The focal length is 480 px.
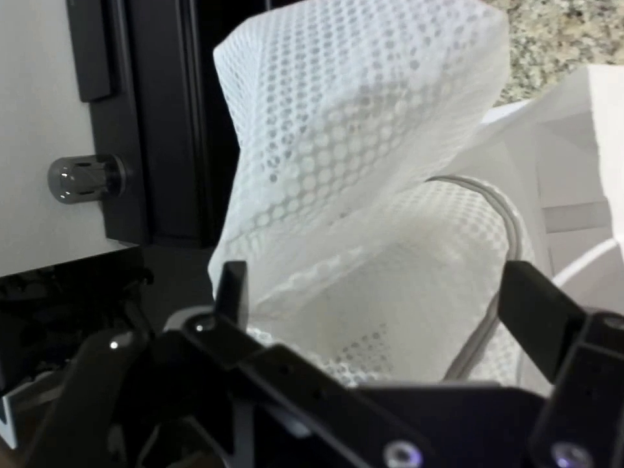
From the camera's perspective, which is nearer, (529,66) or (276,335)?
(276,335)

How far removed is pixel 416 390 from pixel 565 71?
1.694ft

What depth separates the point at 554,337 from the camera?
133 millimetres

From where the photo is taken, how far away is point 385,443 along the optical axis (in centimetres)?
7.2

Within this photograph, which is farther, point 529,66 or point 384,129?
point 529,66

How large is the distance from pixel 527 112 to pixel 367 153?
40.2 centimetres

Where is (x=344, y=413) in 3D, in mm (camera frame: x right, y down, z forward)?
(5, 30, 79)

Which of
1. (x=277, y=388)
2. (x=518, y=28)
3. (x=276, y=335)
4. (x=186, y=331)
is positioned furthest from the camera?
(x=518, y=28)

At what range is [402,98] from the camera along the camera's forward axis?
0.601ft

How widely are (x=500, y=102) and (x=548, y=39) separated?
75 mm

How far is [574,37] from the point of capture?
497 mm

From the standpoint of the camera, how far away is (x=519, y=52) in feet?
1.747

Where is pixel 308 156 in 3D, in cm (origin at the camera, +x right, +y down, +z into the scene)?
(-0.2, -2.9, 18.0)

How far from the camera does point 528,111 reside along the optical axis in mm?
519

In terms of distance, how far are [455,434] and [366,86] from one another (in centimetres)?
13.1

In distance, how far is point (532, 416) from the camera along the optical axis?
0.090 metres

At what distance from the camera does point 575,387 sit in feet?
0.293

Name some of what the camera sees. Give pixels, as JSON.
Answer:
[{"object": "towel", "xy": [350, 189]}]
